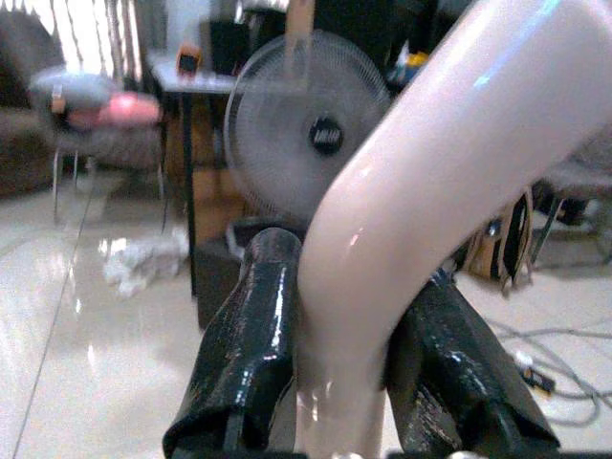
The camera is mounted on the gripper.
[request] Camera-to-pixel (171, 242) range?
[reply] Roughly 134 centimeters.
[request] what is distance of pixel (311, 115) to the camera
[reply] The camera is 85 centimeters from pixel (311, 115).
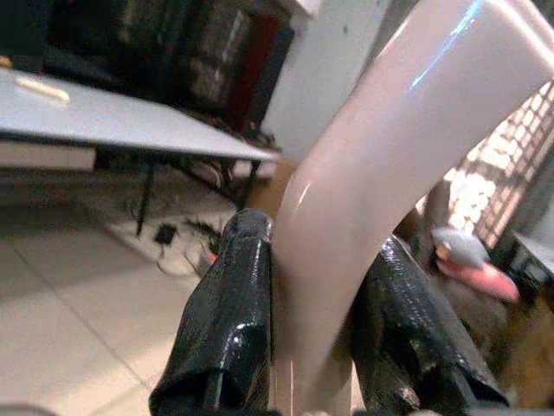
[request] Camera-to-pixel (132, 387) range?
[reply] Roughly 94 centimeters.
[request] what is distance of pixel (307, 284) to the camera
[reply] The camera is 7 centimeters from pixel (307, 284).
